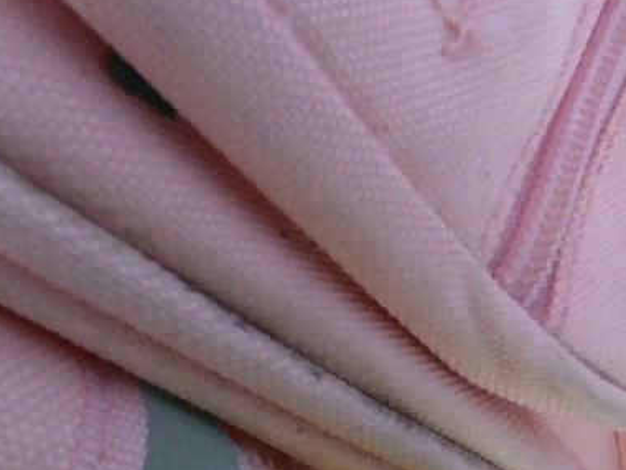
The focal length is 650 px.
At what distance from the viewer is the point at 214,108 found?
5.8 centimetres

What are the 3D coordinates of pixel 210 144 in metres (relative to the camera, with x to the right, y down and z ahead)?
(-0.010, -0.009, 0.063)

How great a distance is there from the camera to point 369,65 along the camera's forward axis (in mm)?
69

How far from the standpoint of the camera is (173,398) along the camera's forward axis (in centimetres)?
6.3

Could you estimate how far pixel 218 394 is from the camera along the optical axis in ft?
0.215

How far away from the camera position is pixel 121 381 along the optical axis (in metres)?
0.060

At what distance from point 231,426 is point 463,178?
1.63 inches

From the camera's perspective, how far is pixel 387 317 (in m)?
0.077

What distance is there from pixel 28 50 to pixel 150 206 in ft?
0.053

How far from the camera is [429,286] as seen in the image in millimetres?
75

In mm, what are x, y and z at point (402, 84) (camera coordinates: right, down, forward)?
(10, -16, 73)

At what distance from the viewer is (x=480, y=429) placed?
0.283ft

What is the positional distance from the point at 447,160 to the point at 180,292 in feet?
0.123

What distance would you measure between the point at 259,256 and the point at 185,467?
0.84 inches

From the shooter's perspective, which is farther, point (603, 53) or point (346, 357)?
point (603, 53)

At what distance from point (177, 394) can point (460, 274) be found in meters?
0.036

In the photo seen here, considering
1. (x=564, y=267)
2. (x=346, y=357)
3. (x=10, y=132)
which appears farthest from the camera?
(x=564, y=267)

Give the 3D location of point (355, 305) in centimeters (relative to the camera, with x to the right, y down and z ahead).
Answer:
(0.5, 0.8, 7.3)

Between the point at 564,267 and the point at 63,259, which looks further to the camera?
the point at 564,267

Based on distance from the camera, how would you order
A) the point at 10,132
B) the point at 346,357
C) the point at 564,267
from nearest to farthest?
the point at 10,132 < the point at 346,357 < the point at 564,267

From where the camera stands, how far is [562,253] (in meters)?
0.093
